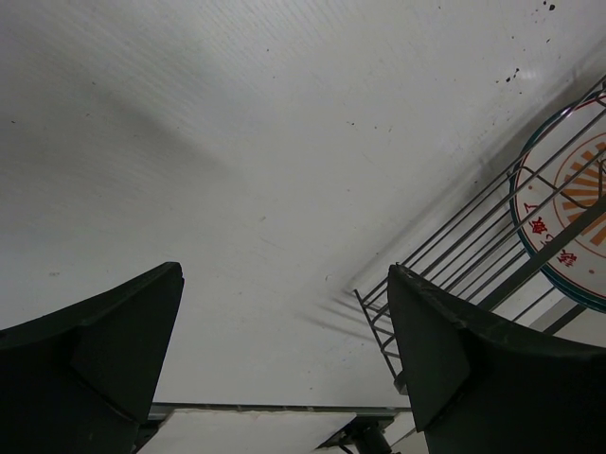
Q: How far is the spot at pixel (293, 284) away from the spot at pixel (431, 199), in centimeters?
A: roughly 16.0 cm
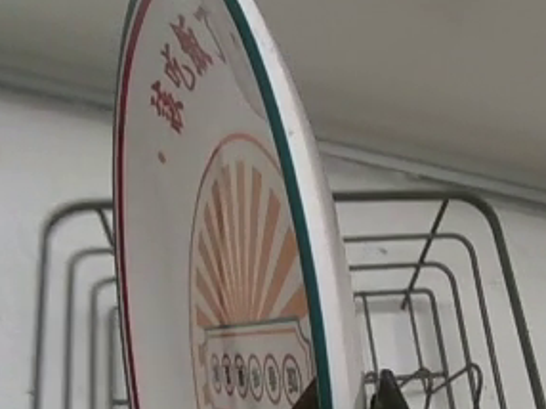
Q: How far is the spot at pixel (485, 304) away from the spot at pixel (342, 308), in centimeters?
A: roughly 44.0 cm
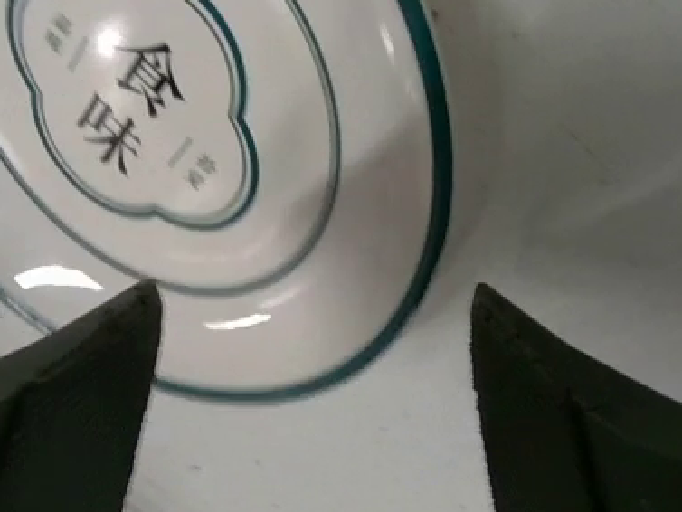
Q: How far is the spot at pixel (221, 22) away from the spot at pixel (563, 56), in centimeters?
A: roughly 7.3 cm
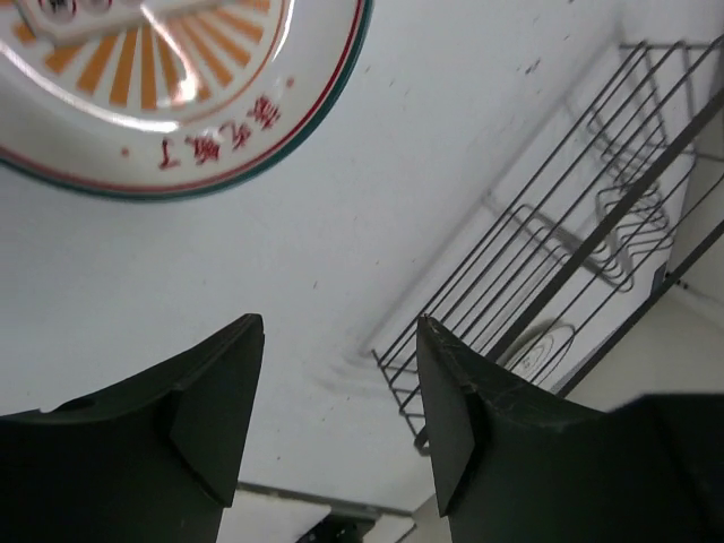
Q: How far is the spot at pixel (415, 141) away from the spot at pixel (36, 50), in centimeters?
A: roughly 22.6 cm
